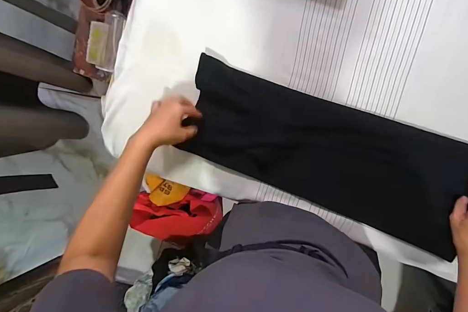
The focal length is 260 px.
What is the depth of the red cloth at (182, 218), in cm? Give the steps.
Opposite edges: (130, 218), (223, 213)
Real size ≈ 40.3 cm
Size in the image = √((223 − 130)² + (218 − 213)²) = 93 px
Depth = focal length × real size ÷ size in the image = 260 × 40.3 ÷ 93 = 112.7 cm
